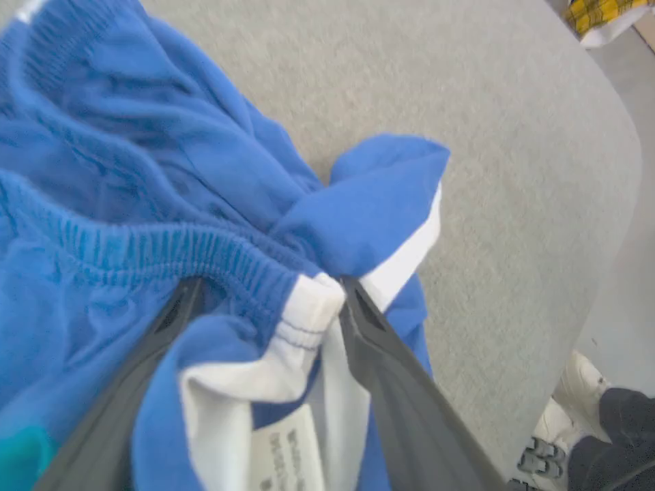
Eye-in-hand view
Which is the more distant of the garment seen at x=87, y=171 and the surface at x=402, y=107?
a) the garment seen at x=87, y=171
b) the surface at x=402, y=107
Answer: b) the surface at x=402, y=107
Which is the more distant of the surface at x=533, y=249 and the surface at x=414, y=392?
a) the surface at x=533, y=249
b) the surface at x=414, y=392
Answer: a) the surface at x=533, y=249
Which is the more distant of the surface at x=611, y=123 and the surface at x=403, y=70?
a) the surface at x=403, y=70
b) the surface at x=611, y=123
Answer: b) the surface at x=611, y=123
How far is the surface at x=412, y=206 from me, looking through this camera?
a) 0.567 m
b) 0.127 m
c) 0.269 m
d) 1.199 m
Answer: b) 0.127 m
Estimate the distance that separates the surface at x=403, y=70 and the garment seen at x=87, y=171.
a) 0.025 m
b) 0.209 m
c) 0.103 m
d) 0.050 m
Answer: b) 0.209 m
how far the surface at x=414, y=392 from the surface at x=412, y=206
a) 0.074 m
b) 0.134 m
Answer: a) 0.074 m
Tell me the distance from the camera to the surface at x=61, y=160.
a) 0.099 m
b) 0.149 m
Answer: a) 0.099 m
